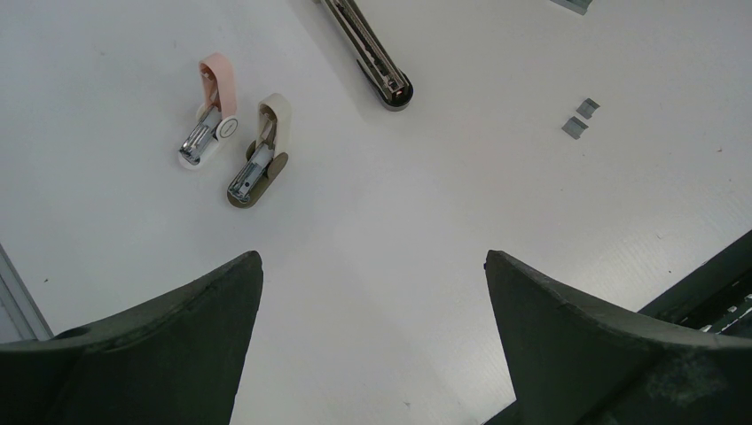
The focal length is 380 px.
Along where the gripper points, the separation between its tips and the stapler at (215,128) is 19.5 cm.
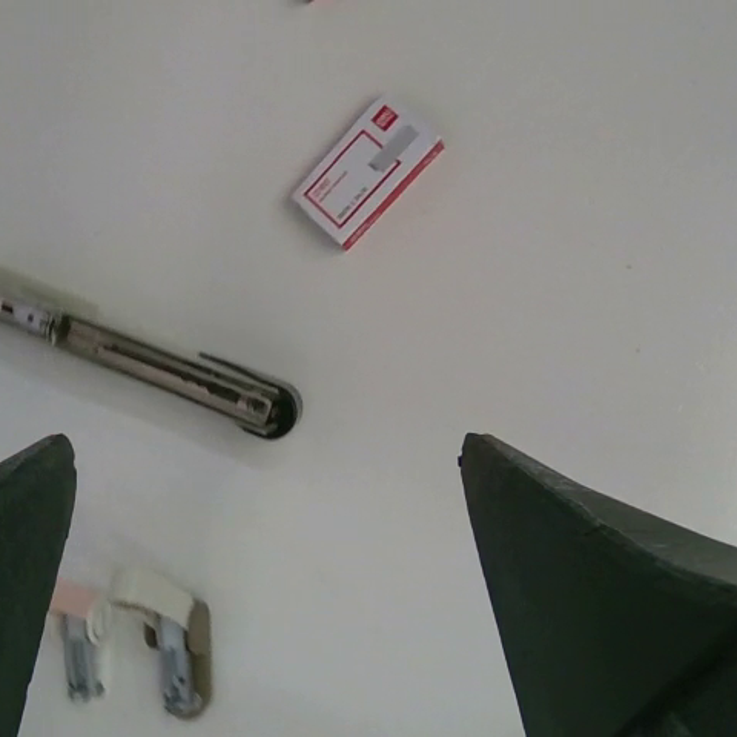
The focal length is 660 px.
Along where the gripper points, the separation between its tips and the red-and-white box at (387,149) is 20.9 cm.
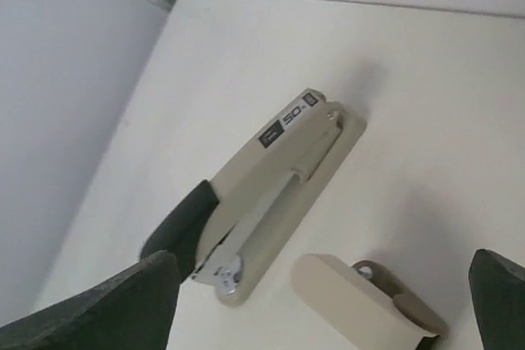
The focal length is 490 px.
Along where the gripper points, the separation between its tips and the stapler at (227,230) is 8.4 cm.
